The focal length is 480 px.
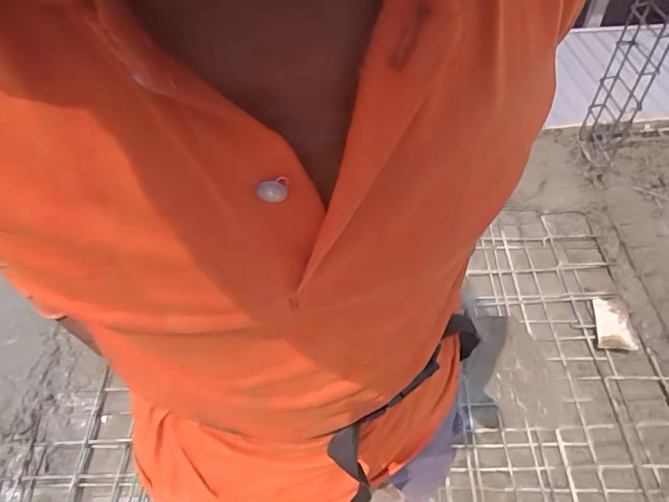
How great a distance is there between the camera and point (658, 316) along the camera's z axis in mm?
1334

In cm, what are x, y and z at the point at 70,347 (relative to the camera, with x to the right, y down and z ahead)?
(-73.8, 27.1, 134.8)

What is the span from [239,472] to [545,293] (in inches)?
50.32

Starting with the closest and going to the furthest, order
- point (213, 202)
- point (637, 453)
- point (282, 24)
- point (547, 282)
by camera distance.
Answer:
point (282, 24) < point (213, 202) < point (637, 453) < point (547, 282)

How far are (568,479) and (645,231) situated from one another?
2.877ft

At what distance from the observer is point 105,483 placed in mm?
1165

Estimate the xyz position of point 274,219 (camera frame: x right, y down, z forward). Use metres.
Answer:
(-0.023, -0.012, 0.187)

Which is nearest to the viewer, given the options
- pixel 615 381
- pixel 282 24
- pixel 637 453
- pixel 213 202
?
pixel 282 24

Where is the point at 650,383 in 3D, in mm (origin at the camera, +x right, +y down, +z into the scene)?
(831, 349, 1267)

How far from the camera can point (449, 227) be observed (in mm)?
226

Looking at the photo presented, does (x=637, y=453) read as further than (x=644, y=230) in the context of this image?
No

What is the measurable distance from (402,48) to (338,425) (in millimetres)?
275

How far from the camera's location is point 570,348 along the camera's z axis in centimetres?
133.8

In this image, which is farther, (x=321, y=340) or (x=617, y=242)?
(x=617, y=242)

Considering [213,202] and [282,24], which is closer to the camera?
[282,24]

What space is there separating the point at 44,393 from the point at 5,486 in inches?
8.94

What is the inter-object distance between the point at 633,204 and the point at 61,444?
1880 mm

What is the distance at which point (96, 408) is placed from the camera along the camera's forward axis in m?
1.271

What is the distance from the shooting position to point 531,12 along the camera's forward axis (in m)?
0.188

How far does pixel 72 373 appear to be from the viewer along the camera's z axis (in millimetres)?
1316

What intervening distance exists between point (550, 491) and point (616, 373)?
0.384 m

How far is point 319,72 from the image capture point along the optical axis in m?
0.162

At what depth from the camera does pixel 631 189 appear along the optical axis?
1.688 metres
